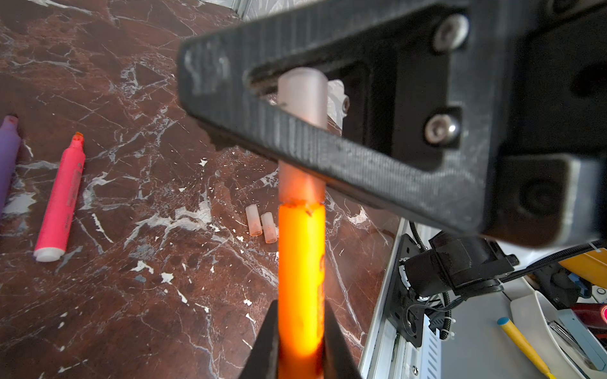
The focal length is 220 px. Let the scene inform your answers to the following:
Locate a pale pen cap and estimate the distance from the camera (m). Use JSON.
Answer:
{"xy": [303, 94], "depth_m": 0.058}

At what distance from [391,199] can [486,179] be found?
0.024 m

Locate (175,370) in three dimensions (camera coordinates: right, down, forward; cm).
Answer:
(-10.3, 13.6, 17.2)

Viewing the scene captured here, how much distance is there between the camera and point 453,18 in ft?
0.171

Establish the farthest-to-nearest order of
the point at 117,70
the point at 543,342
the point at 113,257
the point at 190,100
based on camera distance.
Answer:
the point at 543,342, the point at 117,70, the point at 113,257, the point at 190,100

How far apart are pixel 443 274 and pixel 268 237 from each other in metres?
0.267

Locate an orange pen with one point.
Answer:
(301, 264)

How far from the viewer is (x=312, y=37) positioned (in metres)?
0.051

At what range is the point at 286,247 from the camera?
6.0cm

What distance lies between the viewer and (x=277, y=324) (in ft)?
0.216

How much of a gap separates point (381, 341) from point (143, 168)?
36.4 cm

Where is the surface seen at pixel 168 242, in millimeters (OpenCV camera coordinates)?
(-136, 50, 217)

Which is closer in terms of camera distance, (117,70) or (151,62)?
(117,70)

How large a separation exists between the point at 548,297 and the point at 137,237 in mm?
905

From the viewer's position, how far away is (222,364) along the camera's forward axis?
0.190 meters

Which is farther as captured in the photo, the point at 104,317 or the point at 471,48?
the point at 104,317

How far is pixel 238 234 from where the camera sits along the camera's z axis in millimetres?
264

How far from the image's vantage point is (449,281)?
12.26 inches

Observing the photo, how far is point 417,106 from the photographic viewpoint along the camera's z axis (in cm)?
6.1
